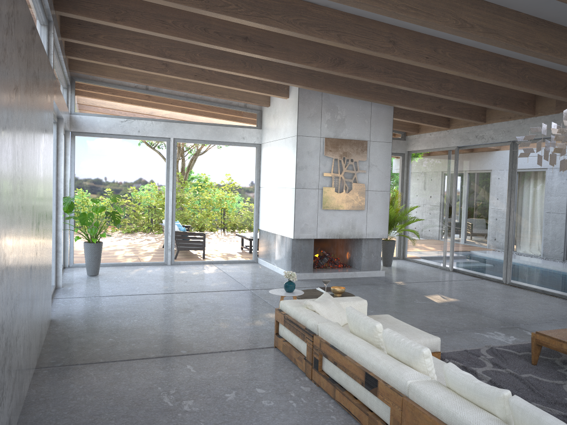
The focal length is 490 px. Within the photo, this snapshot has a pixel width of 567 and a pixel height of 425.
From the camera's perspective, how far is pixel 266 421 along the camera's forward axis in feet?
11.7

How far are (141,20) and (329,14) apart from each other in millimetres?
2397

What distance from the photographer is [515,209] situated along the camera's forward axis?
9.27 meters

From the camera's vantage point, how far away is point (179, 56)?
7.60m

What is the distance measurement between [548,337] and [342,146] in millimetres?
5377

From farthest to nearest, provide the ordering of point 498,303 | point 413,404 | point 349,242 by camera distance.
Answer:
point 349,242
point 498,303
point 413,404

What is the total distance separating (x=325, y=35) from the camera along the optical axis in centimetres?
592

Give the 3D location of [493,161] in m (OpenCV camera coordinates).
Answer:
(4.20, -1.02, 9.81)

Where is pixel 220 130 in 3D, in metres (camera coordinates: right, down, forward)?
(-1.36, -1.78, 10.63)

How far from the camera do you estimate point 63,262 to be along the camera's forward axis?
968 cm

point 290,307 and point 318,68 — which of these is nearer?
point 290,307

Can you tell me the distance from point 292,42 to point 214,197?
4581mm

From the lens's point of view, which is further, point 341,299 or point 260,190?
point 260,190

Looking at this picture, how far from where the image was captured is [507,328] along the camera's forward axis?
630 centimetres

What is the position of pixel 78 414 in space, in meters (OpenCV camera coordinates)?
(-1.50, 1.48, 3.59)

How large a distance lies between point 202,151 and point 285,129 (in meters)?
2.06

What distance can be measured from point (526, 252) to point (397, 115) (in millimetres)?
3678

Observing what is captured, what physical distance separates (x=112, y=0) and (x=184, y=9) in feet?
4.38

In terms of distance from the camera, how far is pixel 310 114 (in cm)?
911

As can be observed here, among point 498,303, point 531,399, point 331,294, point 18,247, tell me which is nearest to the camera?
point 18,247

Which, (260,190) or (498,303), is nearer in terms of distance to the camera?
(498,303)

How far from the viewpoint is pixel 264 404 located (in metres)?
3.85

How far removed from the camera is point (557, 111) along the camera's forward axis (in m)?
8.28
